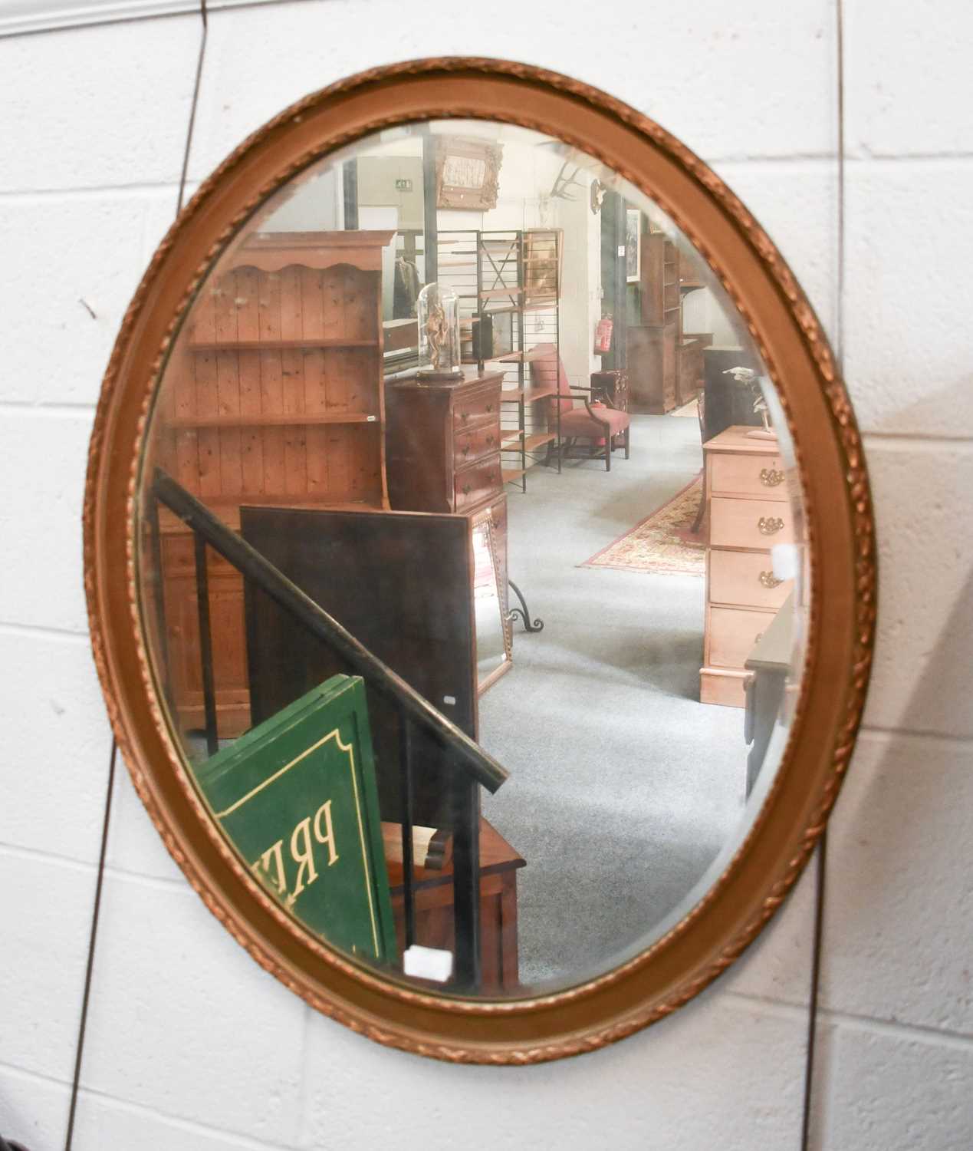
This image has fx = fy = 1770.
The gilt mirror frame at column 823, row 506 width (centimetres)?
Approximately 64.7 cm.
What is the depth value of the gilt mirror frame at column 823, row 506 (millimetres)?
Approximately 1365 mm.
